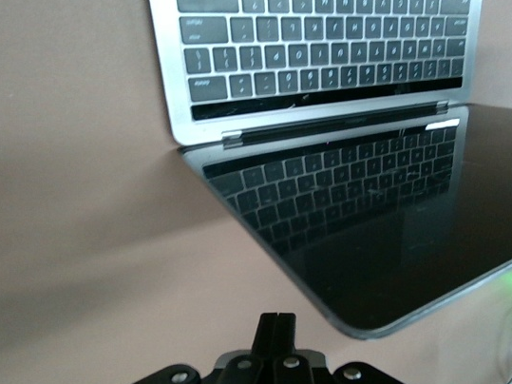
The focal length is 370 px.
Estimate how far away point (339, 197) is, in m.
0.197
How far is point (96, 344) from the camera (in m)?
0.276
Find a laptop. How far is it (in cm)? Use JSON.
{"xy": [318, 77], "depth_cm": 29.1}
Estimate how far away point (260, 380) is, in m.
0.114
